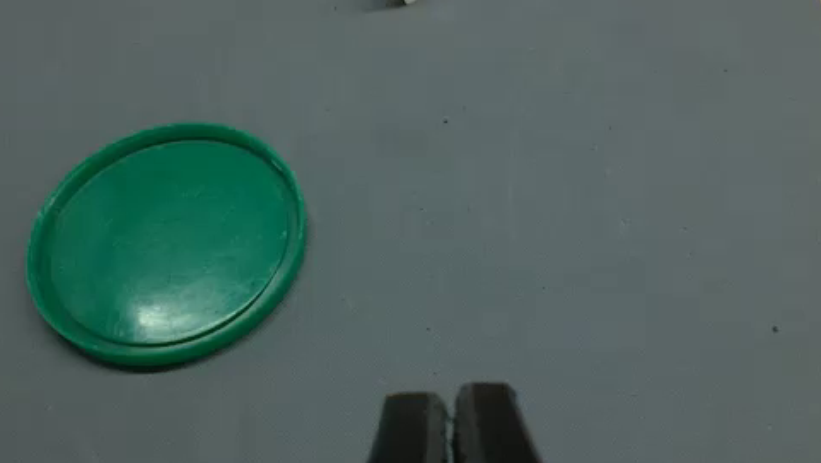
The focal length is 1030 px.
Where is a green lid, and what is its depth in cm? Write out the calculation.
Location: (166, 245)
Endpoints: (40, 308), (295, 181)
Apparent size = √((295 - 40)² + (308 - 181)²) = 285 px
Physical size ≈ 8.6 cm
Depth = focal length × physical size / apparent size = 1030 × 8.6 / 285 = 31.1 cm
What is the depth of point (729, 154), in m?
0.328
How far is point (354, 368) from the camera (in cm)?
29.6
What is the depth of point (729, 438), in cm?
27.2
